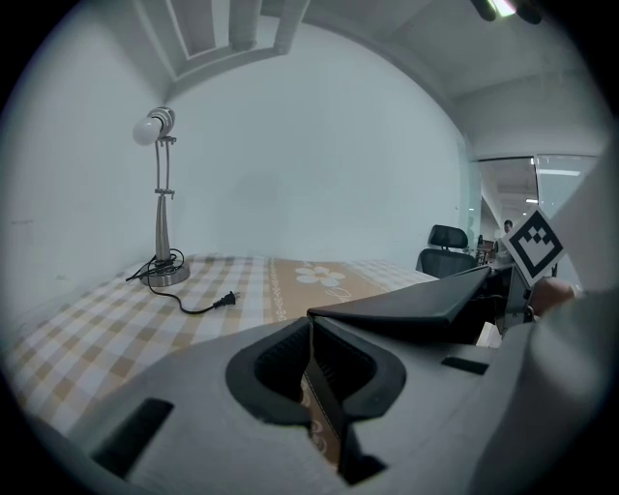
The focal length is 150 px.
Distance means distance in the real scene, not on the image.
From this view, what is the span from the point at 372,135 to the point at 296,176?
52.1 centimetres

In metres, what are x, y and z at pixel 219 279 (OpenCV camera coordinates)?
(-0.260, 0.097, 0.377)

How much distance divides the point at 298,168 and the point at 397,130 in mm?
761

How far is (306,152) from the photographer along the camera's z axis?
568mm

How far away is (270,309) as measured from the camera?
279mm

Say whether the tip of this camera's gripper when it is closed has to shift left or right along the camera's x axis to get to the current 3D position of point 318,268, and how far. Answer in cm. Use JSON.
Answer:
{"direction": "right", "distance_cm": 3.0}

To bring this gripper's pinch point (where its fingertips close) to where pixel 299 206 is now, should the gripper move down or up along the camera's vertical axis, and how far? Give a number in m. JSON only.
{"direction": "up", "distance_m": 0.223}

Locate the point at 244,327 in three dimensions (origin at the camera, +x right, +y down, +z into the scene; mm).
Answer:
(-110, 138, 218)

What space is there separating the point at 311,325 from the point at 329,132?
770 mm

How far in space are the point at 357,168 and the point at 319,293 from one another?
62.5 centimetres

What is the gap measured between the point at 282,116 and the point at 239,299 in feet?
2.355

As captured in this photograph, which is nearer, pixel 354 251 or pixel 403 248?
pixel 354 251

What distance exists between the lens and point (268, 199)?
1.839 ft

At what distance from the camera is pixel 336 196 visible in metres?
0.649

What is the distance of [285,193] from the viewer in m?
0.577

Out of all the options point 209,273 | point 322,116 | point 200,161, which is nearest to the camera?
point 209,273

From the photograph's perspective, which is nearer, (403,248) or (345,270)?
(345,270)

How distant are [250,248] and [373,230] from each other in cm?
62.9

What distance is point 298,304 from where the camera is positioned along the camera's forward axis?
1.021 feet

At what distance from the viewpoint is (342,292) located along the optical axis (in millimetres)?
383

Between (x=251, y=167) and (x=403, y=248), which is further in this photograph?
(x=403, y=248)

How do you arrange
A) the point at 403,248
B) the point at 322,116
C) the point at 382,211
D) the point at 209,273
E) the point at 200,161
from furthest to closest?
the point at 403,248 → the point at 382,211 → the point at 322,116 → the point at 200,161 → the point at 209,273

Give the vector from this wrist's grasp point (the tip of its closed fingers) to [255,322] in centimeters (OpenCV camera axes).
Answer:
(-10.3, 8.3, 12.5)

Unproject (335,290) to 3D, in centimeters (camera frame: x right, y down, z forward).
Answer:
(7.2, 12.4, 39.3)

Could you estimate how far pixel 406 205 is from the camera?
0.813 meters

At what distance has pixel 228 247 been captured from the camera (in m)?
0.545

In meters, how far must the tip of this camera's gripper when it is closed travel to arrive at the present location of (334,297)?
0.262
